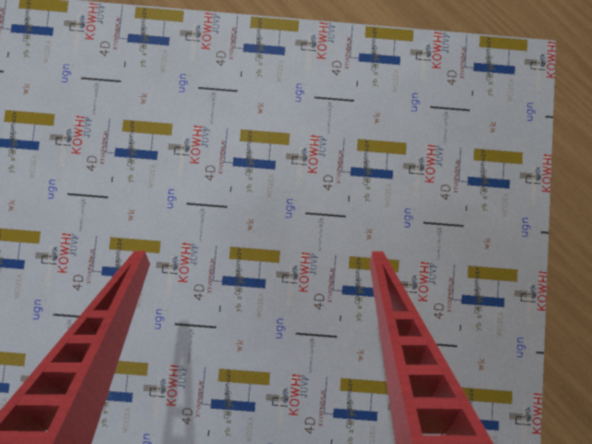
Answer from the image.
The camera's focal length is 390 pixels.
Q: depth from camera for the point at column 501, row 328
Options: 10.9 centimetres | 18.4 centimetres | 6.5 centimetres | 30.9 centimetres
A: 18.4 centimetres
Q: I want to know how far the point at column 434, row 256 is from the camera.
Options: 12.4 centimetres | 18.5 centimetres | 8.3 centimetres | 27.7 centimetres
A: 18.5 centimetres
Q: How far back from the lens is the point at column 257, row 315?
Options: 40.8 centimetres | 61.0 centimetres | 18.3 centimetres | 27.3 centimetres
A: 18.3 centimetres
Q: Distance of the point at column 297, row 166 relative to the point at column 478, row 139?
Options: 8.9 centimetres | 4.6 centimetres | 1.2 centimetres | 2.4 centimetres
A: 8.9 centimetres
Q: Camera-to-point at column 178, row 92 range?
Options: 12.4 centimetres | 5.4 centimetres | 8.2 centimetres | 18.9 centimetres
A: 18.9 centimetres
Q: What's the range from the camera to the point at column 297, row 166?
Options: 33.3 centimetres | 18.7 centimetres
A: 18.7 centimetres
Q: i need the depth for the point at column 478, row 139
Options: 30.3 centimetres | 18.9 centimetres
A: 18.9 centimetres
